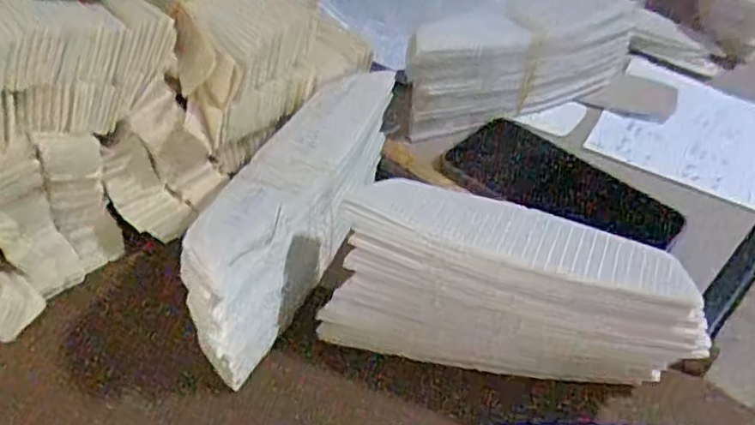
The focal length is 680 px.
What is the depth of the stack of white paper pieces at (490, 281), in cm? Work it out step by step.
Edges: (343, 266), (710, 340)
Physical size: about 20.9 cm
Size in the image = sqrt((710 - 343)^2 + (340 - 266)^2) = 374 px
Depth = focal length * physical size / size in the image = 680 * 20.9 / 374 = 38.0 cm
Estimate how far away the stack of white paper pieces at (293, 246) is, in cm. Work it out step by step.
Edges: (393, 74), (197, 330)
Physical size: about 20.0 cm
Size in the image = sqrt((393 - 197)^2 + (330 - 74)^2) = 322 px
Depth = focal length * physical size / size in the image = 680 * 20.0 / 322 = 42.2 cm
